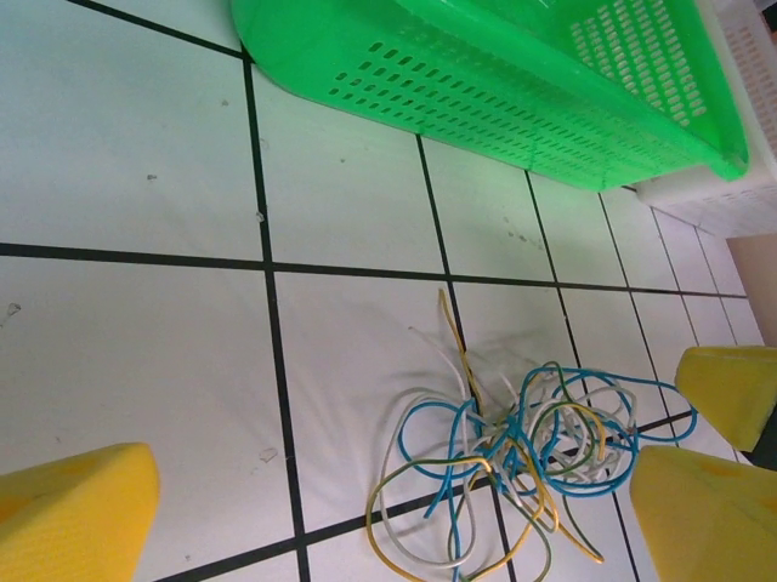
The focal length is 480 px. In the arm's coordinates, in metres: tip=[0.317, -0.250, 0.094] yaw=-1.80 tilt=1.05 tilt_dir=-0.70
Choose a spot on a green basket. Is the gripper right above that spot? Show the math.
Green basket: at (602, 93)
Where the gripper would land: (230, 484)
Gap right in the picture: about 0.094 m
Gap up in the picture: about 0.146 m
Picture right, in the arm's axes = (cos(yaw), sin(yaw)) = (cos(-1.80), sin(-1.80)) = (-0.227, -0.974)
Picture up, in the arm's axes = (-sin(yaw), cos(yaw)) = (0.974, -0.227)
Move = gap right * picture right + gap up * picture up = 0.094 * (-0.227, -0.974) + 0.146 * (0.974, -0.227) = (0.121, -0.125) m
New position = tip + move = (0.317, -0.250) + (0.121, -0.125) = (0.438, -0.375) m
Distance to move = sqrt(0.121^2 + (-0.125)^2) = 0.174 m
Lined up (within 0.02 m)? 0.174 >= 0.02, so no
